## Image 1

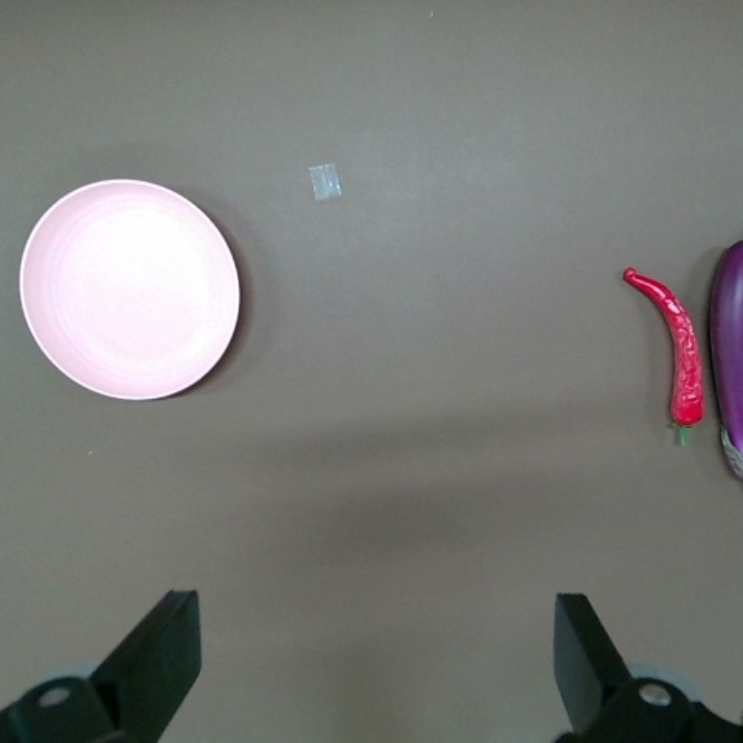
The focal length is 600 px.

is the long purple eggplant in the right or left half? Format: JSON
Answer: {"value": "right"}
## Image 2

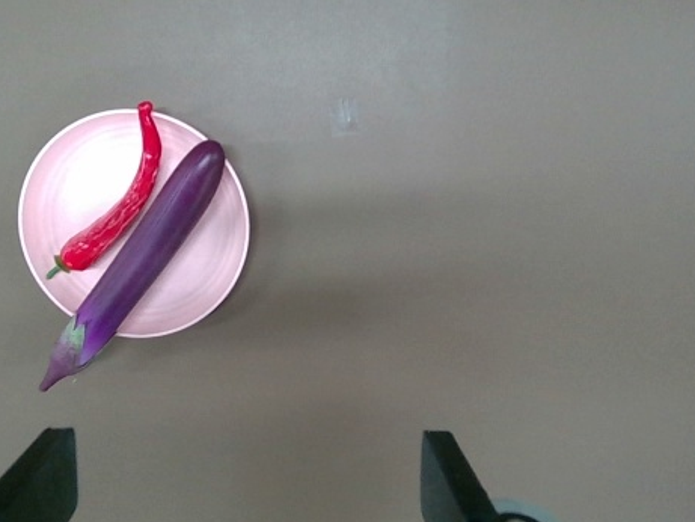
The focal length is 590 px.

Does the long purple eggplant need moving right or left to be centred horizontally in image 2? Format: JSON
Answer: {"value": "right"}
